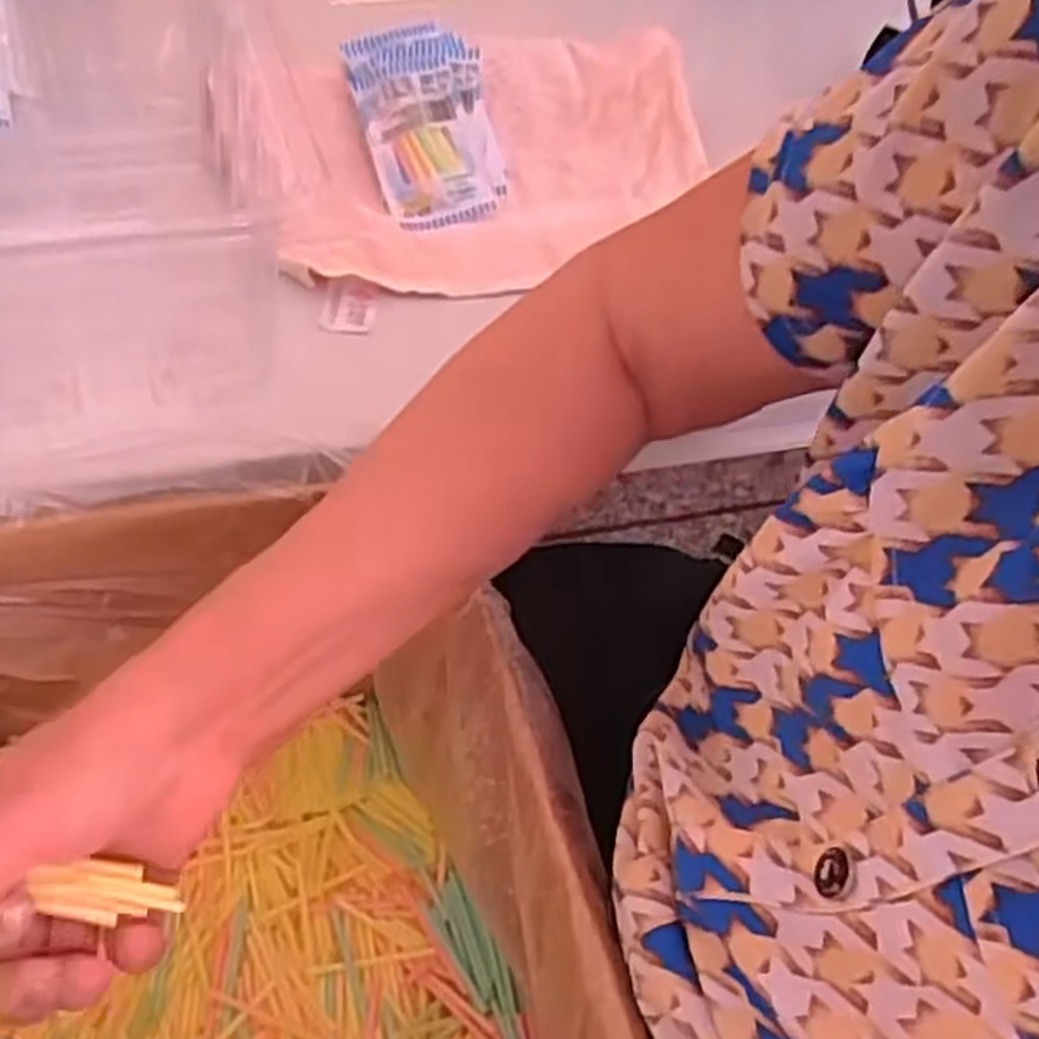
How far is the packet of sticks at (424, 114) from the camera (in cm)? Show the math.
Edges: (403, 26), (449, 226)
True size ≈ 13.1 cm
Size in the image = √((449 − 403)² + (226 − 26)²) = 205 px
Focal length ≈ 990 px
Depth = focal length × true size / size in the image = 990 × 13.1 / 205 = 63.3 cm
